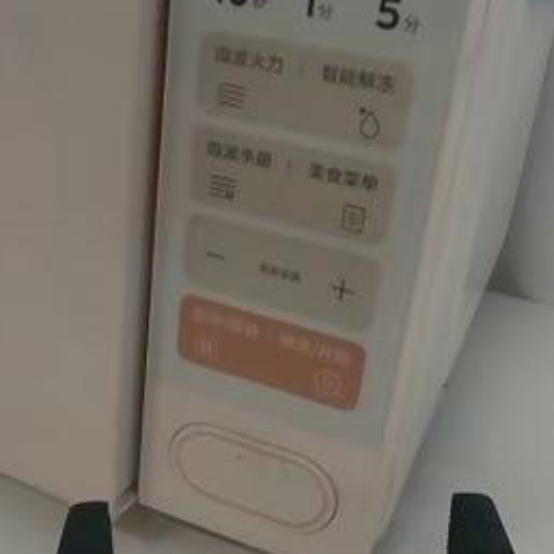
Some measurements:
- How far back from the lens is the wide cream pill-shaped button at pixel (246, 475)?
- 271 mm
- Determine the length of the wide cream pill-shaped button at pixel (246, 475).
- 57 mm
